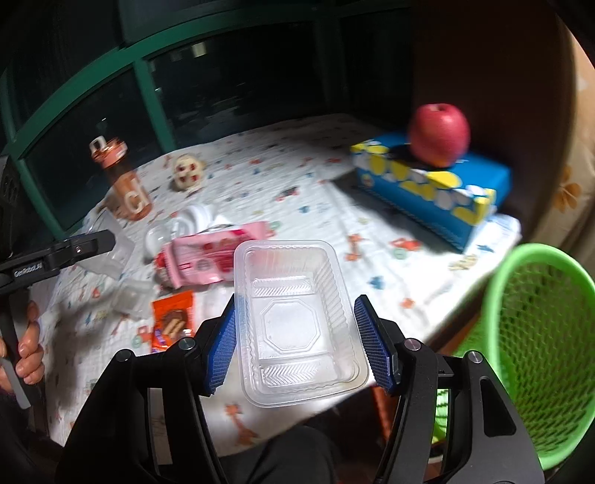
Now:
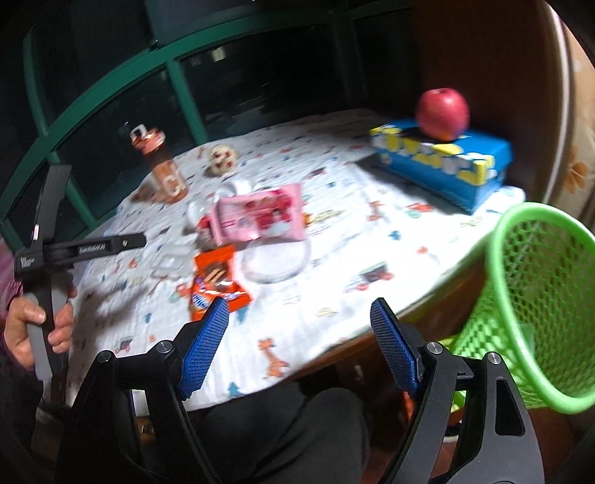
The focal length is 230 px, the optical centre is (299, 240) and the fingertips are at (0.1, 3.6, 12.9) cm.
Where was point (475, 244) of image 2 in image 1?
[466, 293]
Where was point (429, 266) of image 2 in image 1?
[414, 324]
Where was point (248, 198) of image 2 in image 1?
[205, 239]
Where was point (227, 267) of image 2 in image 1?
[187, 317]
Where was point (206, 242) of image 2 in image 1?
[165, 281]
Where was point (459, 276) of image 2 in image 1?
[446, 332]
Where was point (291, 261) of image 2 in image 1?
[257, 311]
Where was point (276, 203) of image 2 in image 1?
[237, 244]
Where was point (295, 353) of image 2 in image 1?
[263, 423]
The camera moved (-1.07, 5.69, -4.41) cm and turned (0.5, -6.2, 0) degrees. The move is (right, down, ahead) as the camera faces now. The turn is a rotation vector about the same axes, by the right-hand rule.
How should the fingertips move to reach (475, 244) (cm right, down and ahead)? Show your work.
In image 1: (466, 293)
Lens distortion: too large to triangulate
Estimated depth ≈ 22.5 cm
Right of the camera ≈ 22.0 cm
Down from the camera ≈ 0.6 cm
From the fingertips = (right, down, depth) - fingertips = (22.0, 0.6, 22.5) - (0.1, 3.6, 12.9) = (21.9, -3.0, 9.6) cm
Between the fingers? no
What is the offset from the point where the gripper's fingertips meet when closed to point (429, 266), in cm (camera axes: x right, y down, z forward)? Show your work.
In image 1: (414, 324)
Lens distortion: too large to triangulate
Estimated depth ≈ 22.8 cm
Right of the camera ≈ 14.6 cm
Down from the camera ≈ 2.9 cm
From the fingertips = (right, down, depth) - fingertips = (14.6, 2.9, 22.8) - (0.1, 3.6, 12.9) = (14.5, -0.7, 9.9) cm
Between the fingers? no
